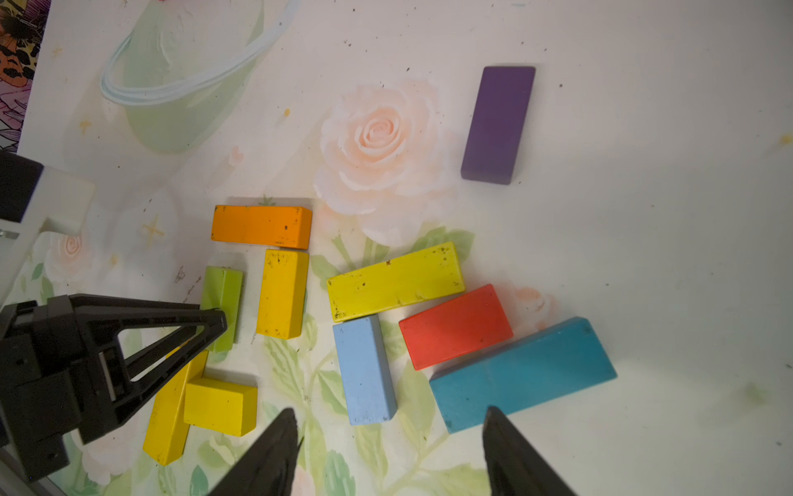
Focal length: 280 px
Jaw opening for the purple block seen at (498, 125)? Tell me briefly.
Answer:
The estimated width of the purple block seen at (498, 125) is 1.1 inches.
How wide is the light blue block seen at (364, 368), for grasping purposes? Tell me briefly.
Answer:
In reality, the light blue block seen at (364, 368) is 1.2 inches wide.
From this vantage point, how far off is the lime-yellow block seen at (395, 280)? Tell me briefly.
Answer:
The estimated depth of the lime-yellow block seen at (395, 280) from the camera is 6.9 inches.
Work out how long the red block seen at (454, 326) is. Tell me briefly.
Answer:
End to end, the red block seen at (454, 326) spans about 2.3 inches.
